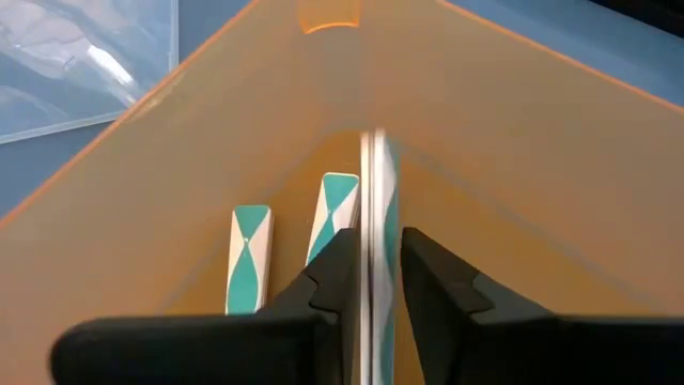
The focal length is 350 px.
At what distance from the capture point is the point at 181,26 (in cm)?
19.3

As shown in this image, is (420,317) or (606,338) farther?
(420,317)

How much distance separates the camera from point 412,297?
0.09 m

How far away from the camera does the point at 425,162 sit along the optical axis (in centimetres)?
14.5

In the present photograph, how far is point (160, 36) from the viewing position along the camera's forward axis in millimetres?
190

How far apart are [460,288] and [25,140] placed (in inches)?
8.31

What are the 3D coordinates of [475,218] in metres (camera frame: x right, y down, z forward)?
(0.051, 0.011, 0.133)

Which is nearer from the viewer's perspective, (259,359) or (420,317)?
(259,359)

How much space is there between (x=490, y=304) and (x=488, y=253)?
7.2 cm

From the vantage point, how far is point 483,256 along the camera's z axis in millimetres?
128

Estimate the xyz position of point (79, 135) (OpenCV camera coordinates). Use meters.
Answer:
(-0.128, -0.027, 0.169)

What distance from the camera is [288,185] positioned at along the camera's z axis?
144 mm

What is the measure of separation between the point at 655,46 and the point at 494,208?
11.6 cm

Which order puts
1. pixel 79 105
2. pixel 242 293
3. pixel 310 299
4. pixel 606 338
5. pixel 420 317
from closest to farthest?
pixel 606 338 → pixel 310 299 → pixel 420 317 → pixel 242 293 → pixel 79 105

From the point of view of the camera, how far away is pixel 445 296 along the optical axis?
6.9 cm

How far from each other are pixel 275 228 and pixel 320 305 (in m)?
0.08

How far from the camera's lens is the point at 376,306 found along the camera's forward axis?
0.10 m
